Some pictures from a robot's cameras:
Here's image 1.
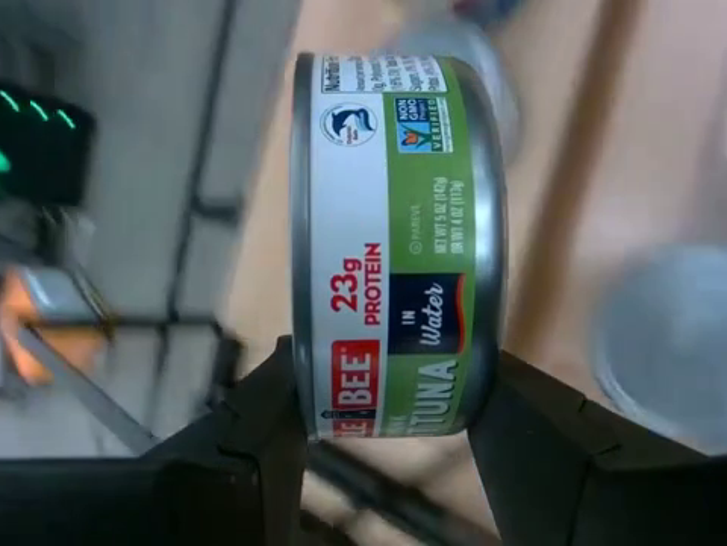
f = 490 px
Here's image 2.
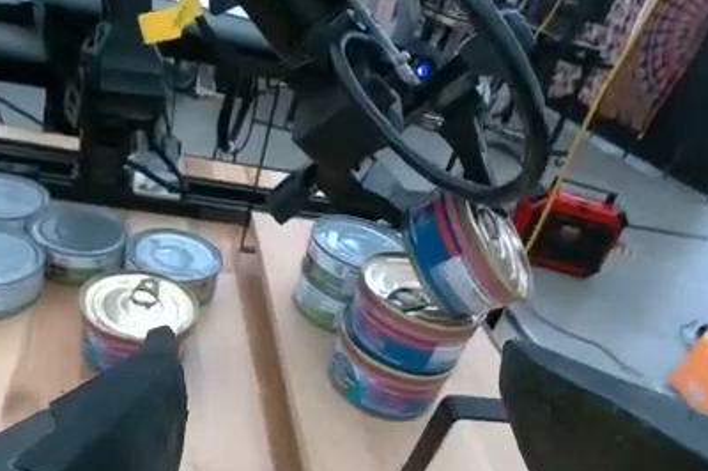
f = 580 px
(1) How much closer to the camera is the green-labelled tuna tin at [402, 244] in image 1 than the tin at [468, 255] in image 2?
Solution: 23.3 cm
